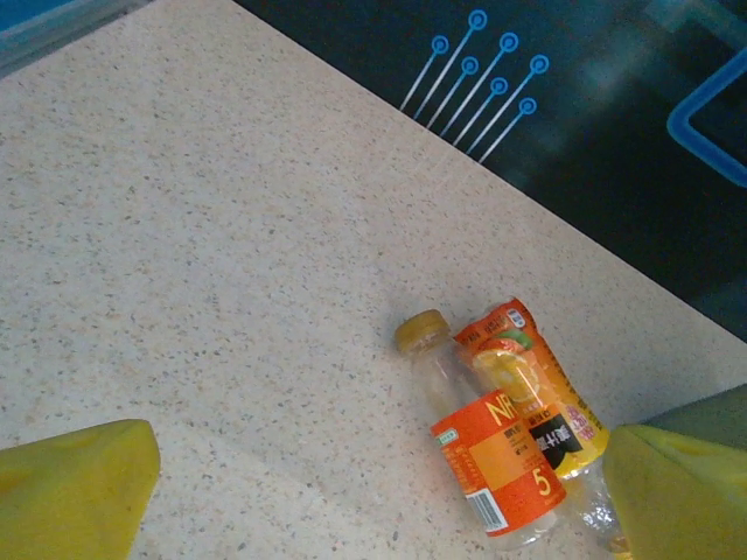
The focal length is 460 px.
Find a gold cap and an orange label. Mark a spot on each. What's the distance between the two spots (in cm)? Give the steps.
Gold cap: at (428, 323), depth ≈ 32.7 cm
Orange label: at (509, 483), depth ≈ 27.4 cm
Difference in the image plane ≈ 10.2 cm
Depth difference = 32.7 − 27.4 = 5.3 cm
Straight-line distance = √(difference in the image plane² + depth difference²) = √(10.2² + 5.3²) = 11.5 cm
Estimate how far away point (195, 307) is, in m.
0.304
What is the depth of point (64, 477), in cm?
6.8
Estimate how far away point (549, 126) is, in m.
0.478
